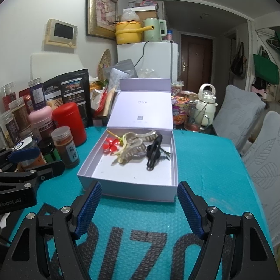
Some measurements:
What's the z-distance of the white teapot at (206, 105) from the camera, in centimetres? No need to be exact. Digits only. 48
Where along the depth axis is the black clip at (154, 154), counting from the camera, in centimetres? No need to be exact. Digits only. 36
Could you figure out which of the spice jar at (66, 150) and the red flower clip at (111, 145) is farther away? red flower clip
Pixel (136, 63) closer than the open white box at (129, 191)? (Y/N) N
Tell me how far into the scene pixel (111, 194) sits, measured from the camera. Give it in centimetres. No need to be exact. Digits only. 28
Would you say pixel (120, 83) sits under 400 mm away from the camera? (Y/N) N
